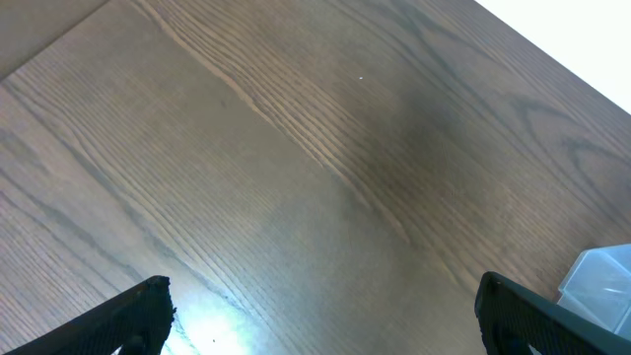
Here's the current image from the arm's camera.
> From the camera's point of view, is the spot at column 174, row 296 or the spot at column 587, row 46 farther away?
The spot at column 587, row 46 is more distant.
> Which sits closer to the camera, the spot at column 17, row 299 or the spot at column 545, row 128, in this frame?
The spot at column 17, row 299, by the look of it.
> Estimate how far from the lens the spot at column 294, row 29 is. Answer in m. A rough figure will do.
Roughly 0.44 m from the viewpoint.
